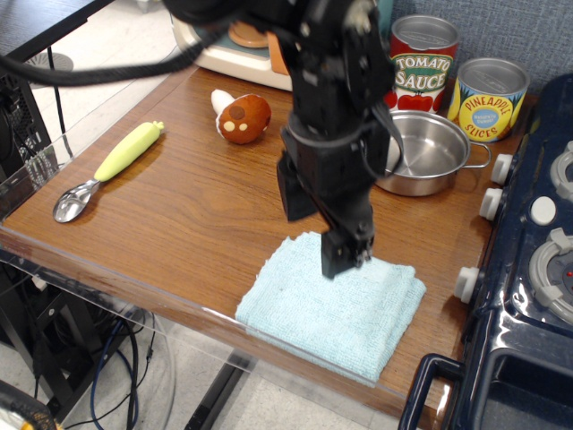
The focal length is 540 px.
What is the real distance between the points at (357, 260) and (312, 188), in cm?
4.9
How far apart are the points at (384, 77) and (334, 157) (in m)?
0.05
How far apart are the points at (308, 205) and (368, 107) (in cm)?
12.3
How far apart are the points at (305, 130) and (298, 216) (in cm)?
11.2
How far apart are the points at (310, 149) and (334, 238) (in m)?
0.05
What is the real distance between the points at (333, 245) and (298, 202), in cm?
7.1
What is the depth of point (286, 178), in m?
0.35
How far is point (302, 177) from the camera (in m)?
0.33
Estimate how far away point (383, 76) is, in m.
0.27
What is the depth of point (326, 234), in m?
0.32
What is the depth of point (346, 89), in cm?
26.3
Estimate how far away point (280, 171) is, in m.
0.36
